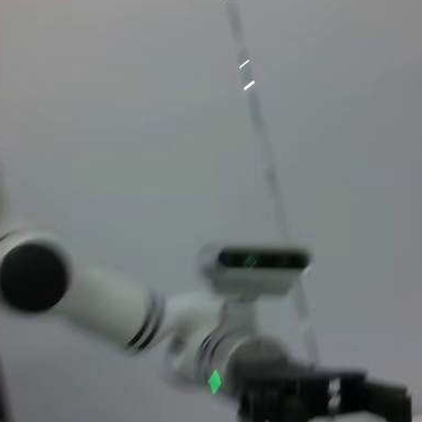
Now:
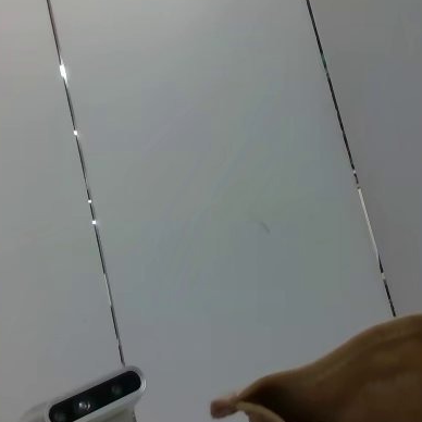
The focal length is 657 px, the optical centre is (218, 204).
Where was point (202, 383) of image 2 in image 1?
[363, 243]
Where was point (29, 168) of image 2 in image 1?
[184, 30]
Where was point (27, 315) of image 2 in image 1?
[191, 177]
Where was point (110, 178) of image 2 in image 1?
[265, 37]
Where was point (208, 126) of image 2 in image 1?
out of view
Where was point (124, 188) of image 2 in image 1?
[279, 47]
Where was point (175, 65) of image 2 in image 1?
out of view
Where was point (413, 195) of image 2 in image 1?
out of view
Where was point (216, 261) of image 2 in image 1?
[378, 120]
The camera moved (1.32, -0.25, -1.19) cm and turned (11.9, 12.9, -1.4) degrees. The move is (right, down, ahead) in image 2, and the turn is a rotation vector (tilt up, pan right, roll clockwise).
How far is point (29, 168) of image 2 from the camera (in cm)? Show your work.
Match in image 1: (184, 30)
Lens distortion: small
With the camera's turn undone = (184, 30) rotated by (-11.9, -12.9, 1.4) degrees = (37, 165)
Shift in x = 37 - 29 = 8 px, too small to triangulate
Depth ≈ 89.9 cm
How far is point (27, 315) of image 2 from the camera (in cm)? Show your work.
Match in image 1: (191, 177)
Lens distortion: small
With the camera's turn undone = (191, 177) rotated by (-11.9, -12.9, 1.4) degrees = (36, 314)
Shift in x = 36 - 27 = 9 px, too small to triangulate
Depth ≈ 85.3 cm
